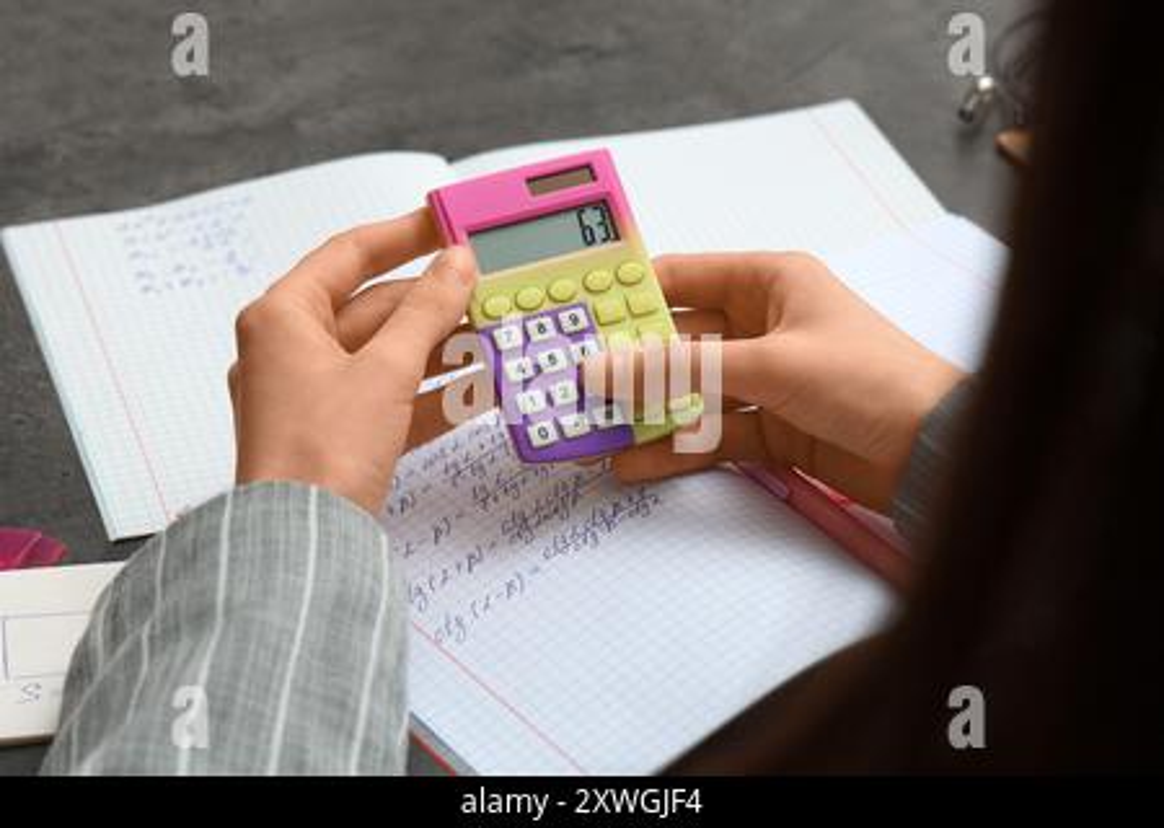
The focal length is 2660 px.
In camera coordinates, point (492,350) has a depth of 92.9 cm.
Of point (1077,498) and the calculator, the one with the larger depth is the calculator.
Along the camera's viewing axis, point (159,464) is 97.2 cm out.
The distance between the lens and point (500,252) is 94.3 cm.
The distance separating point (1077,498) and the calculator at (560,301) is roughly 33.9 cm.
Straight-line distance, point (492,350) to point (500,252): 3.8 cm.
